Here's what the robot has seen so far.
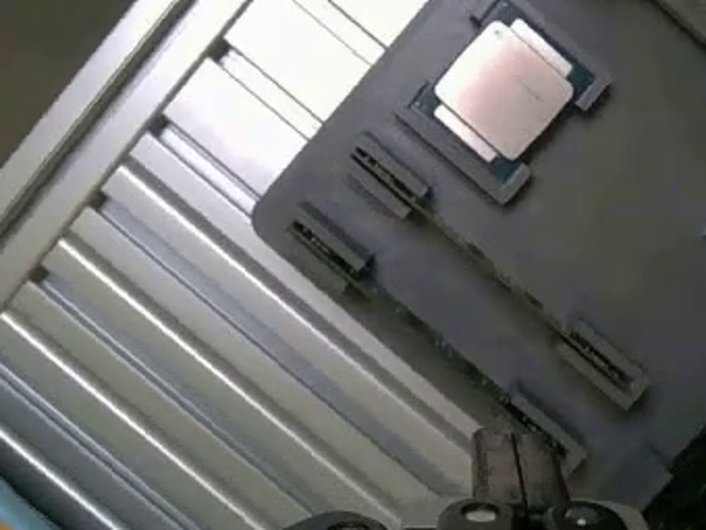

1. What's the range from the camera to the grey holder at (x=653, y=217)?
31.3cm
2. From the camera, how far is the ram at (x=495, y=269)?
31.8cm
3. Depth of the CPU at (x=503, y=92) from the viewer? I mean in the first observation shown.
30.2cm
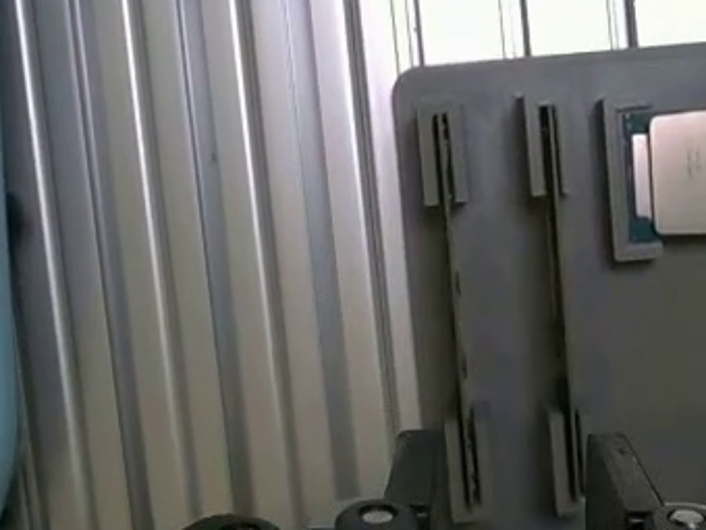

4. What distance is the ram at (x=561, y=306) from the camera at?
28.5cm
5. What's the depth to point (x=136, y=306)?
32.2cm
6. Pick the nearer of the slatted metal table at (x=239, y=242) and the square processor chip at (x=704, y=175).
the square processor chip
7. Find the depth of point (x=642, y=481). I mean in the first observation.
29.6cm
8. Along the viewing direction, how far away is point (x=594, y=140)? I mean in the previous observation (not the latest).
31.3cm
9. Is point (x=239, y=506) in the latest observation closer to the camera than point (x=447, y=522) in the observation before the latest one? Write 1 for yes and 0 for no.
0
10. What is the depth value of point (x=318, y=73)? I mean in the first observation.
33.4cm
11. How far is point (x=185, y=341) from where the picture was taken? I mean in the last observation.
32.1cm
